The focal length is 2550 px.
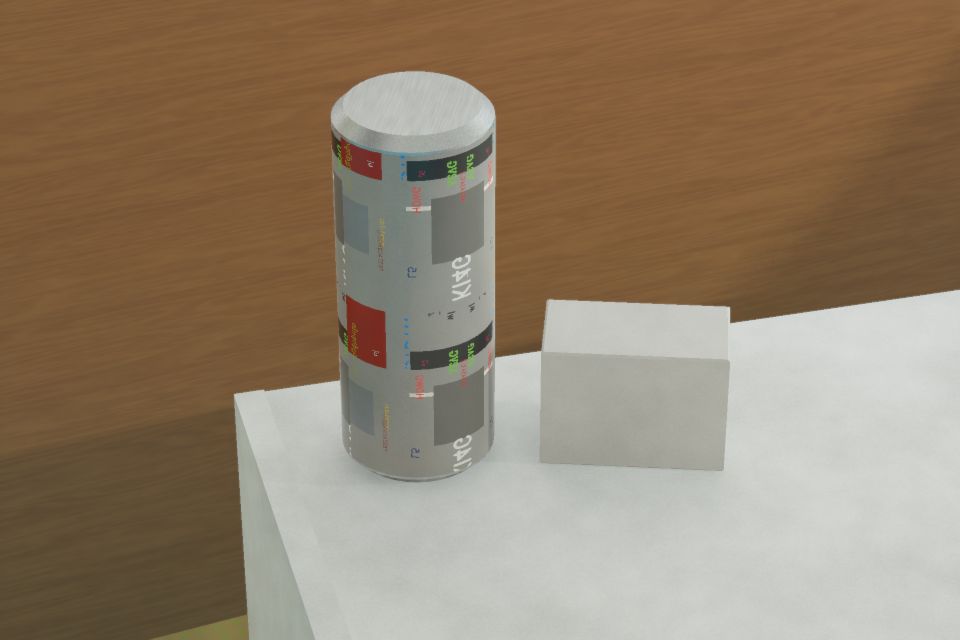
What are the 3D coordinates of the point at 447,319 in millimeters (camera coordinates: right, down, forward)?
(-11, 0, 835)

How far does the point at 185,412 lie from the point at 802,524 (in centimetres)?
97.5

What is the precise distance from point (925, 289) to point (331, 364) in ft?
1.626

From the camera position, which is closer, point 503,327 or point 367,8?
point 367,8

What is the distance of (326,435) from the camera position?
896 millimetres

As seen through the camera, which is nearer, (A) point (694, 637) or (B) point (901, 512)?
(A) point (694, 637)

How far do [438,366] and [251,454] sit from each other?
8.8 centimetres

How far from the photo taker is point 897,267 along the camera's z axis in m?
1.972

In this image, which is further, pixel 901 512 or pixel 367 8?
pixel 367 8

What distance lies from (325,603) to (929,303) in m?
0.287

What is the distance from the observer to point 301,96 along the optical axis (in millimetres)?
1686

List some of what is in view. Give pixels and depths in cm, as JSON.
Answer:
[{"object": "block", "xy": [634, 385], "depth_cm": 86.1}]

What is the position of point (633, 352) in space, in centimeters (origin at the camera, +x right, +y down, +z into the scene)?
(5.2, 1.1, 85.7)

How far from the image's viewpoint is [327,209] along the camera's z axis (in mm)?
1738

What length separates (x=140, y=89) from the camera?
1.636 meters

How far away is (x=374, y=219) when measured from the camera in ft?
2.677

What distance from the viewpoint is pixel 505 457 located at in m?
0.885

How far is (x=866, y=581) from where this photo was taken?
826mm
